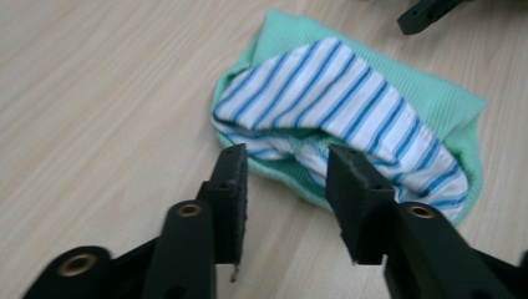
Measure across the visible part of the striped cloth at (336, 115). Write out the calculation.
Real size: about 14.4 cm
Endpoints: (239, 74), (461, 169)
Apparent size = sqrt((461 - 239)^2 + (169 - 74)^2) = 241 px
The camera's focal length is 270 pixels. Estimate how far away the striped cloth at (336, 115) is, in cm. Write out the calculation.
Distance = focal length * real size / apparent size = 270 * 14.4 / 241 = 16.1 cm
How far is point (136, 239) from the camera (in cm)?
15.5
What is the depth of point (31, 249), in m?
0.15
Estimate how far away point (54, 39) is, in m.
0.22
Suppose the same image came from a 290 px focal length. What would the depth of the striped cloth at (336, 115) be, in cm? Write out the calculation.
Distance = focal length * real size / apparent size = 290 * 14.4 / 241 = 17.3 cm
